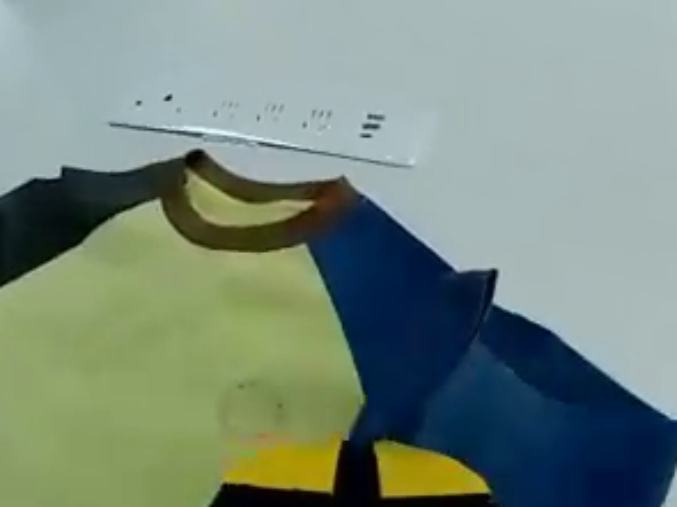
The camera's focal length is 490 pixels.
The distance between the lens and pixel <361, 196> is 0.295 m.
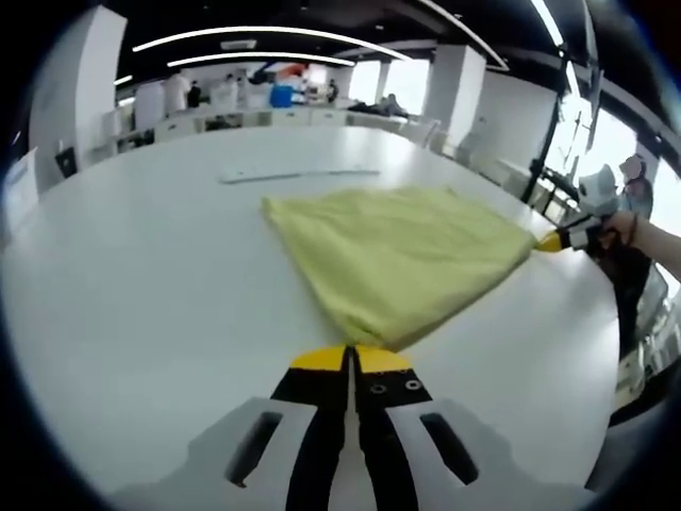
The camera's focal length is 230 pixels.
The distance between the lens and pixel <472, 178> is 0.574 m.
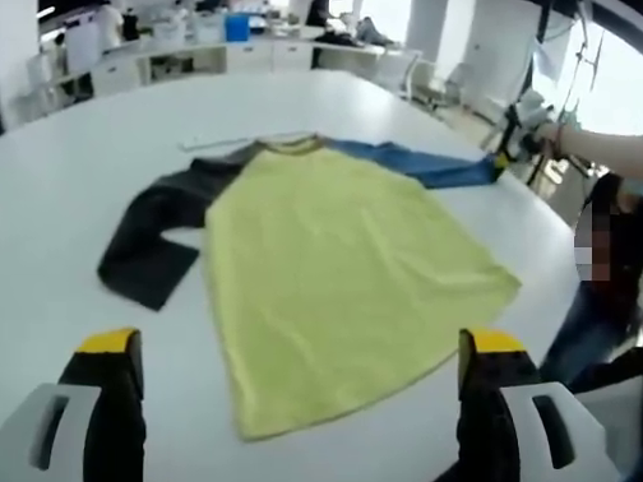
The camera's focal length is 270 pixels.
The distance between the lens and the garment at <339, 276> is 0.285 m.
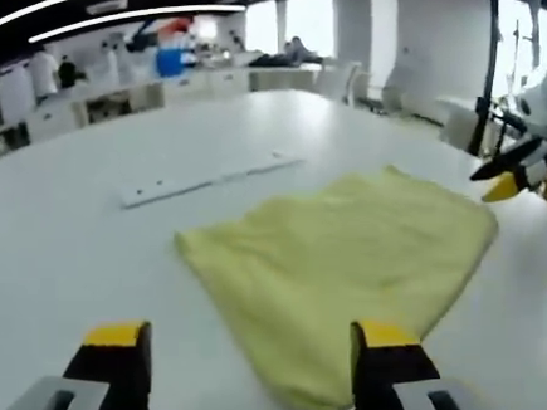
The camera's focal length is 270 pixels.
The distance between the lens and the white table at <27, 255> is 0.207 m.
